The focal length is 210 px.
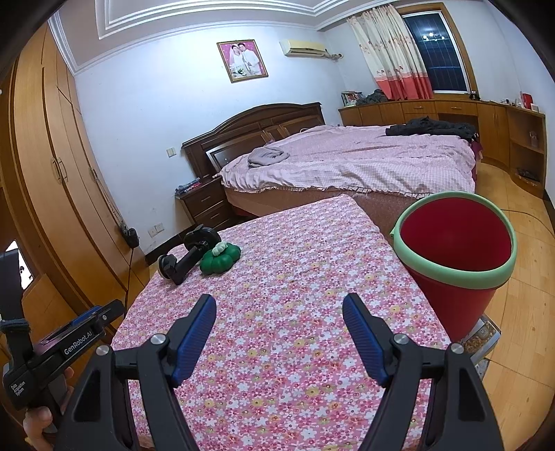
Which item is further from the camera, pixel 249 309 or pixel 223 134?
pixel 223 134

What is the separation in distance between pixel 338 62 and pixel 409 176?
3622mm

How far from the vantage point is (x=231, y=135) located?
7.074 feet

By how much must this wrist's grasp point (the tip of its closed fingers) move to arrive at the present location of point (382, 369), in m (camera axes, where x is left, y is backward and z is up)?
(-0.037, 0.068, -0.011)

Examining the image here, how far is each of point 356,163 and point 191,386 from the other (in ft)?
3.257

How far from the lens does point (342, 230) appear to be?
1.319 feet

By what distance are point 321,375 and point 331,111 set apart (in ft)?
11.964

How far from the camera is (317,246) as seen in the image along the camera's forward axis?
387 millimetres

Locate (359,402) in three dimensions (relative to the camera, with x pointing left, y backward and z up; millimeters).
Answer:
(-76, -148, -152)

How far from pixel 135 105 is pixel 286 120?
1874 mm

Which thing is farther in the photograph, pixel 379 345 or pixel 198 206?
pixel 198 206

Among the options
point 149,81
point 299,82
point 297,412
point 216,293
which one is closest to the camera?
point 297,412

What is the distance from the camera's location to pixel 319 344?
22.2 centimetres

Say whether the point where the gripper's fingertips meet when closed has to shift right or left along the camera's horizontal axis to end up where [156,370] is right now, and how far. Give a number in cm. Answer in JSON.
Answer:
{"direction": "left", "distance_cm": 4.5}

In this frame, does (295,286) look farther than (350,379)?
Yes

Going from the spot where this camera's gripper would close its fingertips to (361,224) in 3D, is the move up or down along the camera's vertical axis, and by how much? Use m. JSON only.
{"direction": "up", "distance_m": 0.069}

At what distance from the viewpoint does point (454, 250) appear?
35.9 cm

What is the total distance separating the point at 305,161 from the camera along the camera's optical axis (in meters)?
1.387

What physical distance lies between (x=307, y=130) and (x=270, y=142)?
56.0 centimetres

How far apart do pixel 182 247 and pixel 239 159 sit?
1.640 m

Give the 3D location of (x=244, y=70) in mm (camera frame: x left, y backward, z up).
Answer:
(431, -2008, 2131)

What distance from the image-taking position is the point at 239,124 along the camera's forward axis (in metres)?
2.179

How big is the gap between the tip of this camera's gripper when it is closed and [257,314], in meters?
0.182

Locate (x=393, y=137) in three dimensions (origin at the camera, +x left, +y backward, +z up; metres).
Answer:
(-0.863, -1.298, 0.782)

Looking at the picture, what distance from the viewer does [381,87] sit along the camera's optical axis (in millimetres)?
2272

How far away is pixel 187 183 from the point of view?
81.87 inches

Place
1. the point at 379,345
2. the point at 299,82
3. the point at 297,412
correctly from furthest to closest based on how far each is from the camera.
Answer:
the point at 299,82 → the point at 297,412 → the point at 379,345
